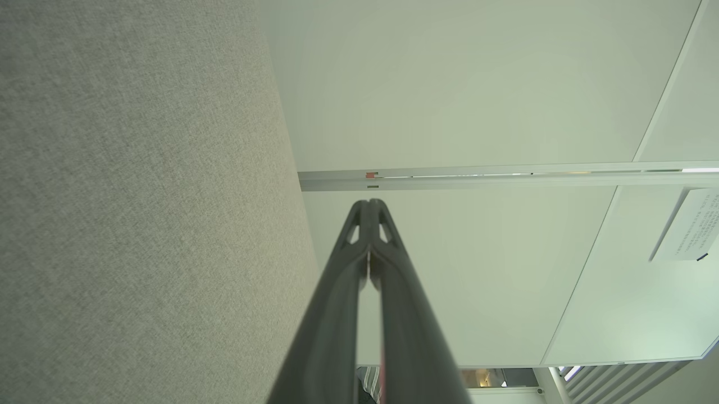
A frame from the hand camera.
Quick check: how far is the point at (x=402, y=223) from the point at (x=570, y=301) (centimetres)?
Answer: ~71.0 centimetres
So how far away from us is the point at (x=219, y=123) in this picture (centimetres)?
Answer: ~24.5 centimetres
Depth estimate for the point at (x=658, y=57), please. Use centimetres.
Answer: ~60.2 centimetres
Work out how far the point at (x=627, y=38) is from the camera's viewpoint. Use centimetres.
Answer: ~59.2 centimetres
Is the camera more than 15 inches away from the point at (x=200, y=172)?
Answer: no
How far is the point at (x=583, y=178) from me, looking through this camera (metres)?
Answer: ~0.759 metres
